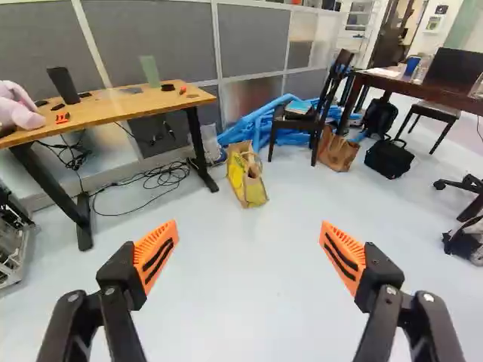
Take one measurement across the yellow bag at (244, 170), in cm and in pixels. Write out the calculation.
True size ≈ 52.7 cm
Edges: (239, 143), (251, 207)
Apparent size = √((251 − 239)² + (207 − 143)²) = 65 px
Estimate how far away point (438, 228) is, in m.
1.22
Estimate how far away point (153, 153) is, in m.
1.65
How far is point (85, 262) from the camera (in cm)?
101.9
